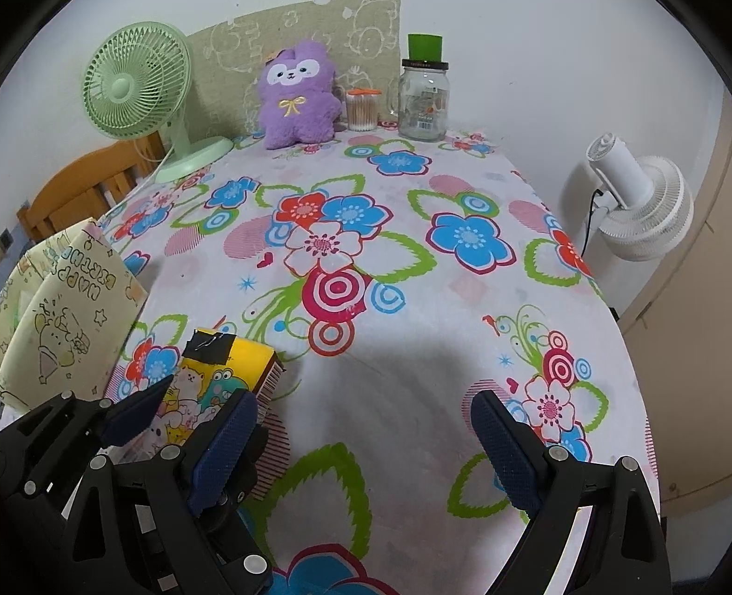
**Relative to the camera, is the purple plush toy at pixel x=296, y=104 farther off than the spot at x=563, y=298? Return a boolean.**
True

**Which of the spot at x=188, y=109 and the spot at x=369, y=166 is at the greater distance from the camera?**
The spot at x=188, y=109

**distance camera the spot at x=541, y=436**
5.0 in

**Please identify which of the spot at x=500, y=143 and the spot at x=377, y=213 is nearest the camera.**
The spot at x=377, y=213

